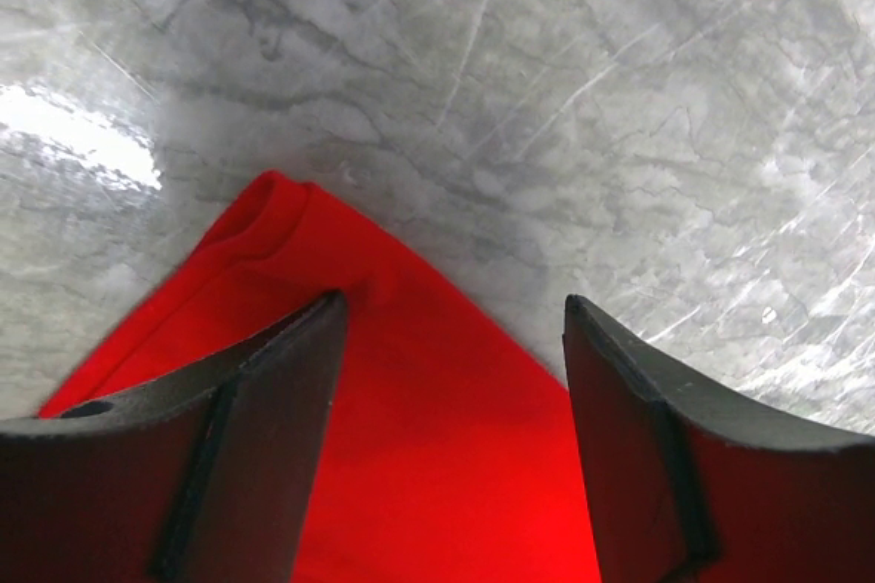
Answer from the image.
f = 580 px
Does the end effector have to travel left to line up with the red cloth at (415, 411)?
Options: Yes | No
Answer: Yes
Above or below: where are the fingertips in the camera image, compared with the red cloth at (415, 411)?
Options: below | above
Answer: above
